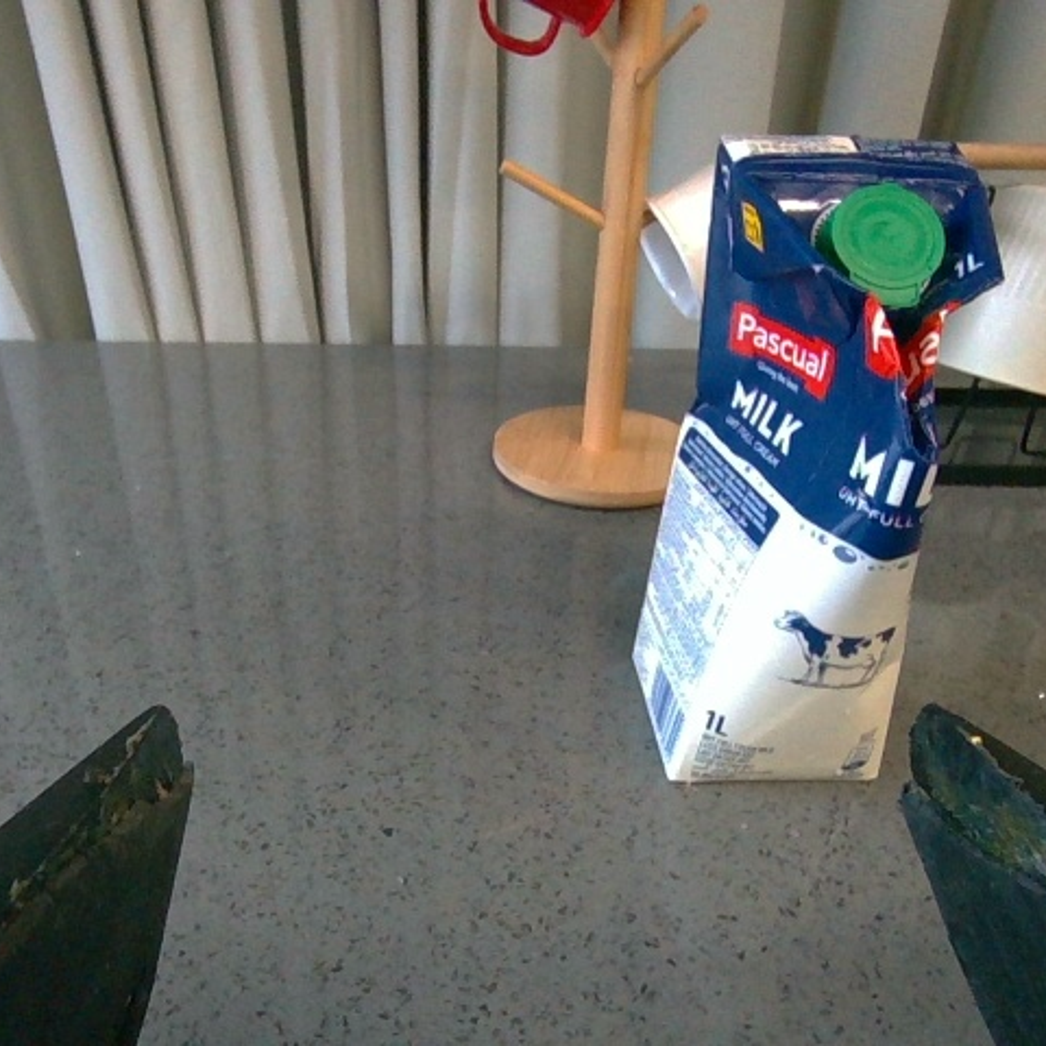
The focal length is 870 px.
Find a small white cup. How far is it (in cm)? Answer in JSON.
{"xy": [1031, 336], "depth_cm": 44.4}
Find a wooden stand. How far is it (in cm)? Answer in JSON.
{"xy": [591, 456], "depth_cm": 50.6}
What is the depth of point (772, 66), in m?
0.606
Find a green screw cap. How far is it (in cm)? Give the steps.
Position in the image: (881, 234)
Edge pixels: (844, 201), (929, 276)
Apparent size = √((929 − 844)² + (276 − 201)²) = 113 px
Actual size ≈ 2.9 cm
Distance from the camera = focal length × actual size / apparent size = 870 × 2.9 / 113 = 22.3 cm
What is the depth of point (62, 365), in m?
0.669
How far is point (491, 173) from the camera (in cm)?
65.2
